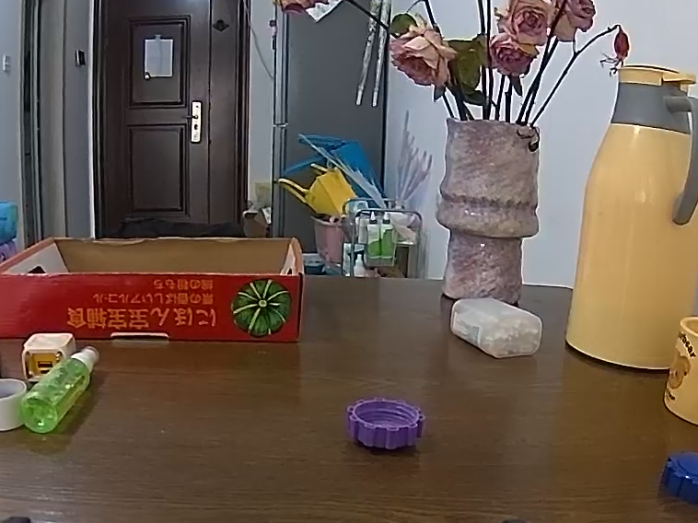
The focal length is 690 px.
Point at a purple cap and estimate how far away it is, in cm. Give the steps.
Location: (385, 424)
Endpoints: (346, 424), (424, 424)
Size in pixels = 424 - 346 = 78 px
Physical size: about 5.5 cm
Depth = focal length * physical size / size in pixels = 690 * 5.5 / 78 = 48.7 cm
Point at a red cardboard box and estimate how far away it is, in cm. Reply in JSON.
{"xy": [148, 302], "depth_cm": 68.7}
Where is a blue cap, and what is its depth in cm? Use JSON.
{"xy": [696, 479], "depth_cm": 39.6}
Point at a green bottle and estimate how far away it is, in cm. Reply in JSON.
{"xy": [58, 394], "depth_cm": 50.1}
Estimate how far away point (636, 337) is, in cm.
63.7
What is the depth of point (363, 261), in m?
2.426
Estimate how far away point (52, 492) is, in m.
0.413
